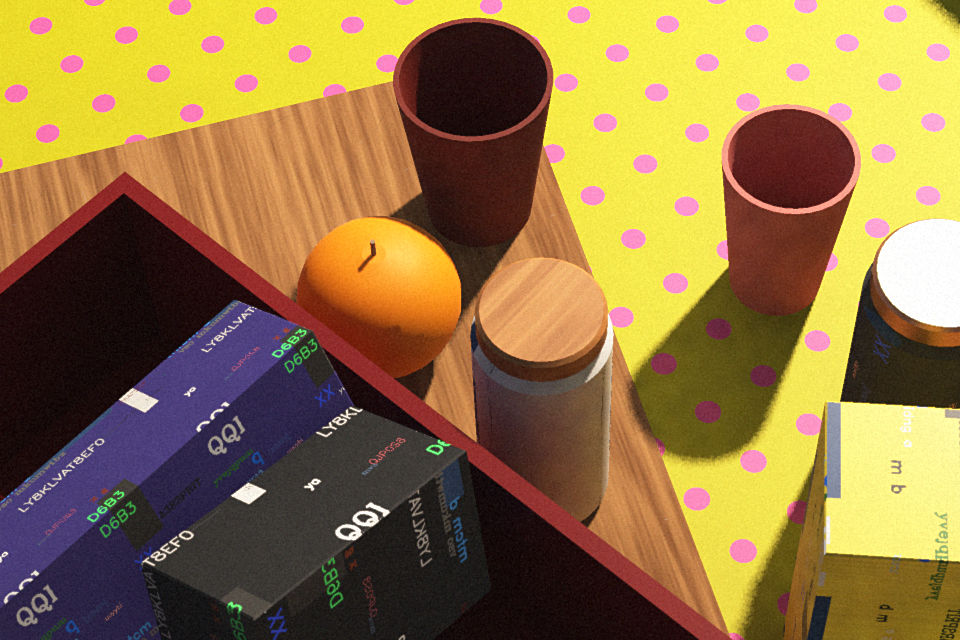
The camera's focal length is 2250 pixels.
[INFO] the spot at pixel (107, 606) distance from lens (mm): 904
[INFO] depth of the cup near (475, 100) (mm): 1173
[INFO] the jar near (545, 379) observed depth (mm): 971
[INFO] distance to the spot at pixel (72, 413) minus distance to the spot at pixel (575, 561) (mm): 169
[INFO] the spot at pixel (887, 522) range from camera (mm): 856
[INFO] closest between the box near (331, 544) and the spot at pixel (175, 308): box near (331, 544)
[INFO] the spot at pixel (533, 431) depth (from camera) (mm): 1003
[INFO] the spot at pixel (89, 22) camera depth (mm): 1281
